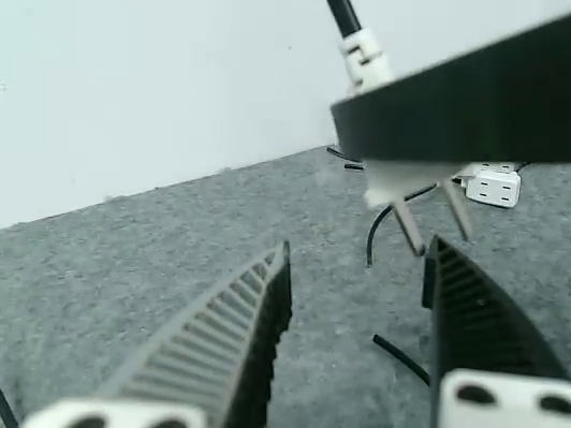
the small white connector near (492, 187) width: 3.3 centimeters
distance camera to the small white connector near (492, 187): 48.3 centimeters
